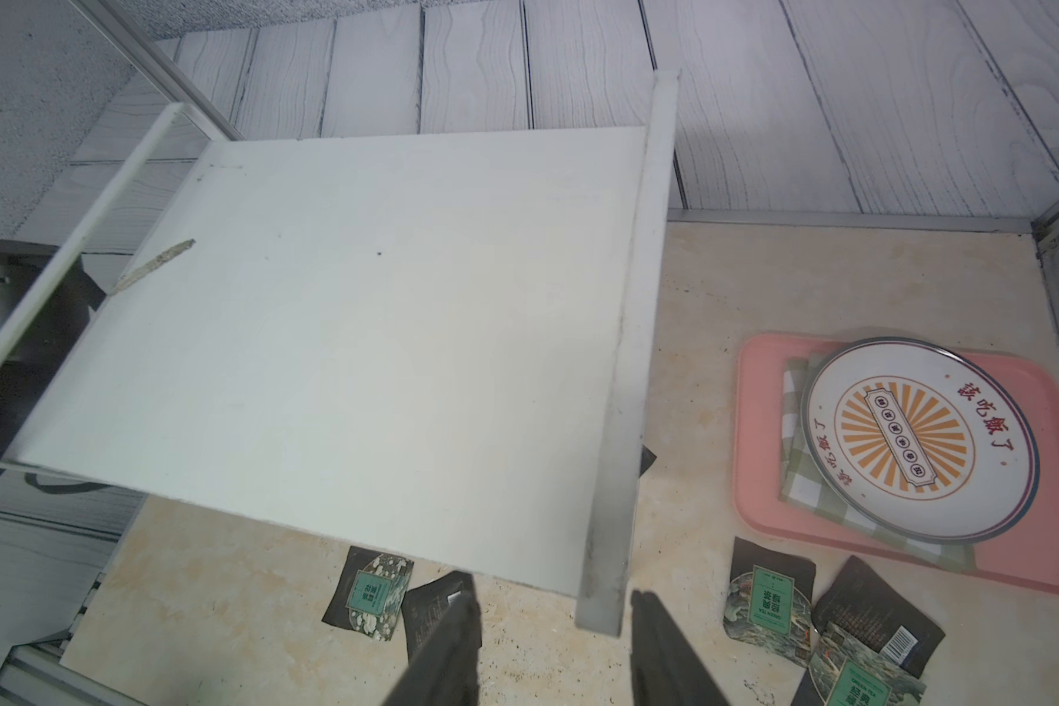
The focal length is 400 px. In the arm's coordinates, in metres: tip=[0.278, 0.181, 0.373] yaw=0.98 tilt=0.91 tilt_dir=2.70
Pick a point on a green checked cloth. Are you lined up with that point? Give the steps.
Green checked cloth: pixel (795, 483)
Spot straight below the gripper: (565, 600)
Error right in the picture ≈ 0.182 m
Error up in the picture ≈ 0.086 m
Picture right, in the arm's axes = (cos(yaw), sin(yaw)) = (cos(0.98), sin(0.98)) = (0.557, 0.830)
Picture up, in the arm's axes = (-sin(yaw), cos(yaw)) = (-0.830, 0.557)
Move = error right × picture right + error up × picture up = 0.182 × (0.557, 0.830) + 0.086 × (-0.830, 0.557) = (0.030, 0.199) m
Target = tip + move = (0.278, 0.181) + (0.030, 0.199) = (0.308, 0.380) m
Length of the move = √(0.030² + 0.199²) = 0.201 m
Lined up (within 0.02 m)? 0.201 ≥ 0.02, so no
